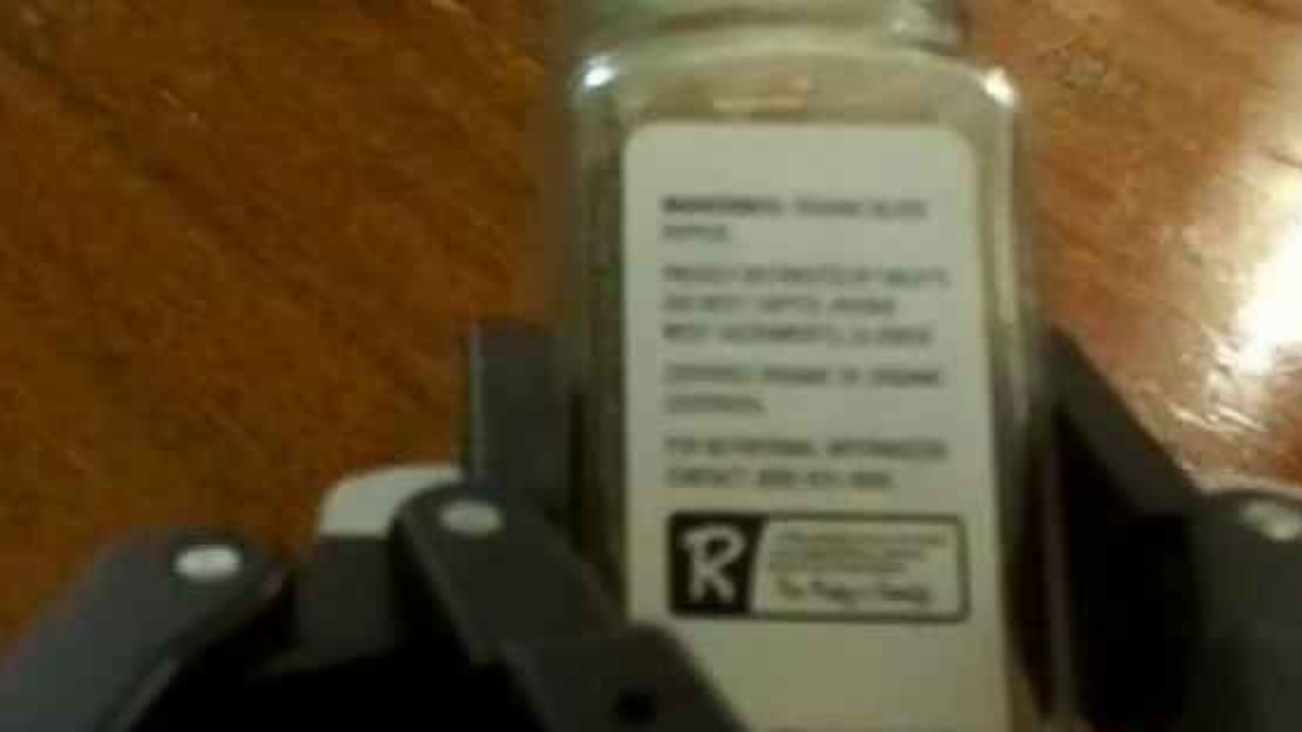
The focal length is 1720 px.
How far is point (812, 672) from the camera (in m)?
0.136
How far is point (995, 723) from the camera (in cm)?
13.5
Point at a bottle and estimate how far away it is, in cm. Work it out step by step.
Location: (791, 294)
Edge pixels: (556, 349), (1033, 316)
Apparent span = sqrt((1033 - 556)**2 + (349 - 316)**2) = 478 px
Real span ~ 4.1 cm
Depth = focal length * real span / apparent span = 1720 * 4.1 / 478 = 14.8 cm
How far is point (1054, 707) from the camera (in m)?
0.139
